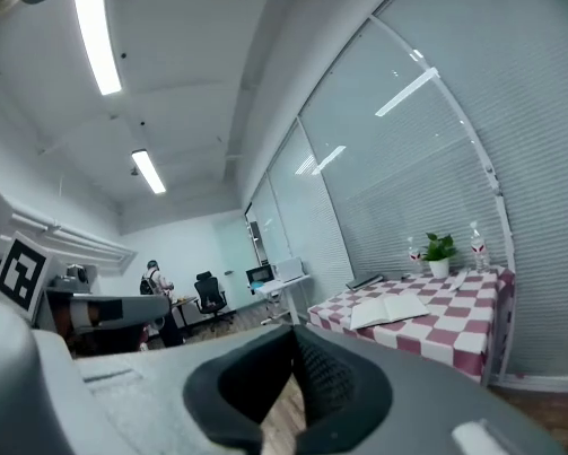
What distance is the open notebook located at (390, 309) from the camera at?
Approximately 55.7 cm

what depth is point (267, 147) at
Approximately 237.9 cm

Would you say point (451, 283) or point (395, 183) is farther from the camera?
Point (395, 183)

